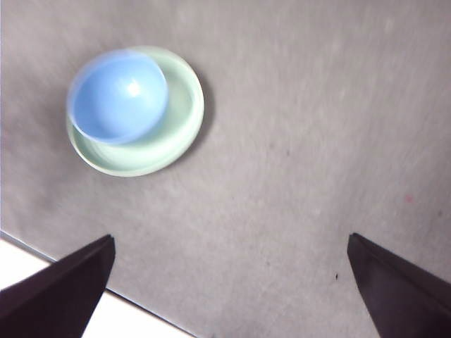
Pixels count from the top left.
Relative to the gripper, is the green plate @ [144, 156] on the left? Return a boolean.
true
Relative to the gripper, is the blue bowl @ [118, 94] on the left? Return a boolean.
true
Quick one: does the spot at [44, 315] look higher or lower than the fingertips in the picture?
In the picture, the spot at [44, 315] appears lower than the fingertips.
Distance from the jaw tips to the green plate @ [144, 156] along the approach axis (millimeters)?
The green plate @ [144, 156]: 321 millimeters.
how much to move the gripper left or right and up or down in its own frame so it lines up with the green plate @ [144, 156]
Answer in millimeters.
Go 122 millimeters left and 75 millimeters down.
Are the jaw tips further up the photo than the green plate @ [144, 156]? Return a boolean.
False.
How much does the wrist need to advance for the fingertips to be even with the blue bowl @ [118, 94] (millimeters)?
Something like 378 millimeters.
